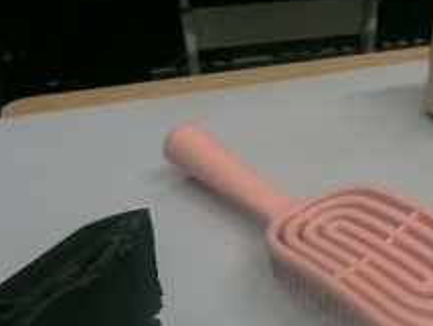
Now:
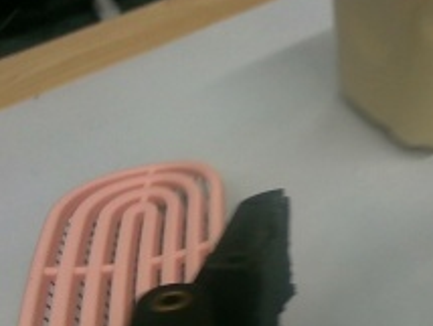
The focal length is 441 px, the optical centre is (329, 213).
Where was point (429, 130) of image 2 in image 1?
out of view
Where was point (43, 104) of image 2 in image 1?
[226, 94]
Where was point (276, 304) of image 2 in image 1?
on the gripper
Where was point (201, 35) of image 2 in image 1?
[329, 76]
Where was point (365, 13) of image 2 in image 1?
out of view
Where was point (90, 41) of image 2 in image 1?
[248, 76]
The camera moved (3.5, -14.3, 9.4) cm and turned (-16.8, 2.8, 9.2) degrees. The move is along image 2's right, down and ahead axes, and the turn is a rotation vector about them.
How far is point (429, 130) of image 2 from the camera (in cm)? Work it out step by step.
Same point in image 1: out of view, so can't triangulate
Depth by eye ≈ 21.5 cm
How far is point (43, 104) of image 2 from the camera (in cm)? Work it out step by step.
Same point in image 1: (226, 94)
Lens distortion: small
Corrected for the turn = (226, 94) rotated by (16.8, -2.8, -9.2) degrees = (156, -40)
Parallax in y = -40 - 104 = -144 px
Pixels from centre = -40 - 213 = -253 px
Depth = (focal length × move down - pixels from centre × move ahead) / parallax = (441 × (-14.3) - (-253) × 9.4) / (-144) = (-6306.3 - (-2378.2)) / (-144) = -3928.1 / (-144) = 27.3 cm
